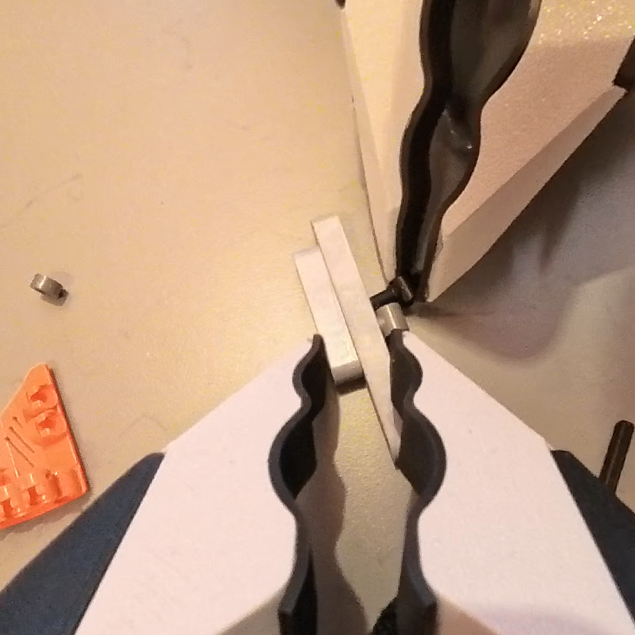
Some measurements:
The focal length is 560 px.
depth separation the surface at (x=399, y=363) to the surface at (x=41, y=256) - 5.3 centimetres
range to the surface at (x=117, y=500) - 8.4 centimetres
the surface at (x=208, y=212) camera distance - 17.7 centimetres
